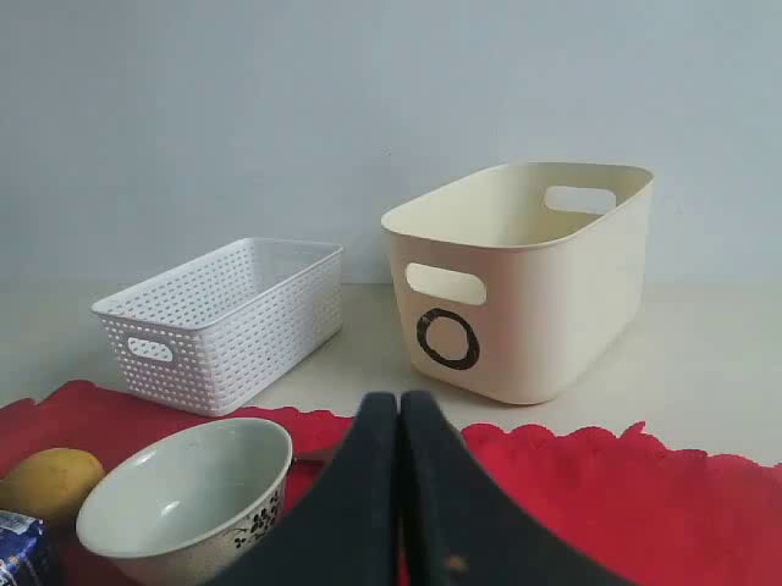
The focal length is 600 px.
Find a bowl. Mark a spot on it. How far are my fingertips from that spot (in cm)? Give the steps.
Where the fingertips would meet: pixel (396, 438), depth ≈ 12.0 cm
Bowl: pixel (185, 493), depth ≈ 41.1 cm
Forward = object depth - fingertip depth = 41.1 - 12.0 = 29.1 cm
Right of the fingertips ≈ -14.0 cm
Down from the fingertips ≈ 11.8 cm
Distance = √(forward² + right² + down²) = √(29.1² + (-14.0)² + 11.8²) = 34.4 cm
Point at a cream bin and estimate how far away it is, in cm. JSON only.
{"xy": [526, 280], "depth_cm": 42.1}
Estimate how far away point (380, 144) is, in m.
0.695
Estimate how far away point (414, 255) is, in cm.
47.8
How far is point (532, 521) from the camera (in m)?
0.073
